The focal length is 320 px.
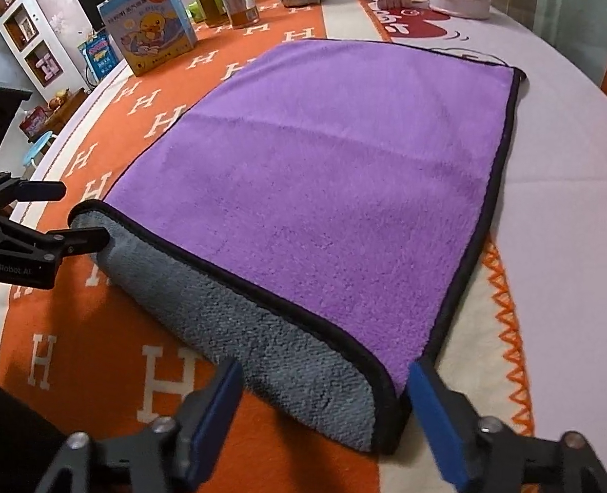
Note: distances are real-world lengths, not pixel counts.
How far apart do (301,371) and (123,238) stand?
0.502 feet

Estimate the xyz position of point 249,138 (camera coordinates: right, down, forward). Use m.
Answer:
(-0.043, -0.084, 0.232)

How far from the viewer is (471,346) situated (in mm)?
123

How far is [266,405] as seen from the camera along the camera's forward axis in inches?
5.16

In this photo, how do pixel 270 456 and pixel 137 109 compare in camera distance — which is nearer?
pixel 270 456

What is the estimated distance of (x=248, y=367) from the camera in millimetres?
127

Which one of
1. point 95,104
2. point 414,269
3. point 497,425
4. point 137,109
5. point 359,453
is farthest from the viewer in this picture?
point 95,104

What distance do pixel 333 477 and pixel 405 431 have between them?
0.122ft

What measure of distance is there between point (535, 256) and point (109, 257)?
0.269 meters

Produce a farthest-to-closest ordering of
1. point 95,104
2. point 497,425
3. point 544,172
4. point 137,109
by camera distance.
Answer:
point 95,104, point 137,109, point 544,172, point 497,425

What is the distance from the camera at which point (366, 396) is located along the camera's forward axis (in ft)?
0.345

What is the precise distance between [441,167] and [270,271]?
12.0 centimetres

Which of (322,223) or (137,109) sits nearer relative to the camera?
(322,223)

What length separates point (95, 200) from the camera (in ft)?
0.706

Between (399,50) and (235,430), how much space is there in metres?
0.355

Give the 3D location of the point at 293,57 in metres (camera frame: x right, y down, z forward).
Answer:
(-0.014, -0.211, 0.304)

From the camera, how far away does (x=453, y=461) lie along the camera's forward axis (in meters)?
0.060

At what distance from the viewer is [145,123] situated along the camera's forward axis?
0.323 meters

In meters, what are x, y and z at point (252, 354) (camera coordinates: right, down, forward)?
(-0.022, 0.046, 0.127)

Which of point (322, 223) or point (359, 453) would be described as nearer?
point (359, 453)

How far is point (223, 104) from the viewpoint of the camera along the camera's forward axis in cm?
27.7

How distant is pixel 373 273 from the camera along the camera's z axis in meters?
0.149

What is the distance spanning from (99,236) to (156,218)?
0.045 meters
